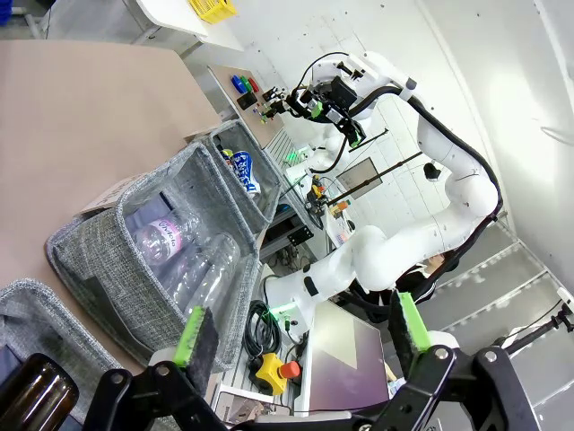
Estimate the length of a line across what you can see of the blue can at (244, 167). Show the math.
Actual size ≈ 11.8 cm
Edges: (239, 151), (254, 195)
Apparent size = √((254 - 239)² + (195 - 151)²) = 46 px
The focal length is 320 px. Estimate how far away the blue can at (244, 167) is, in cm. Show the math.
Distance from the camera = focal length · actual size / apparent size = 320 · 11.8 / 46 = 82.1 cm
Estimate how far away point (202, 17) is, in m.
1.584
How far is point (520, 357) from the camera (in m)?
2.179
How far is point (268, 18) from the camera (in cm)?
276.6
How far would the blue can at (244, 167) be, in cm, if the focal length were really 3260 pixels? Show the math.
Distance from the camera = focal length · actual size / apparent size = 3260 · 11.8 / 46 = 836.3 cm
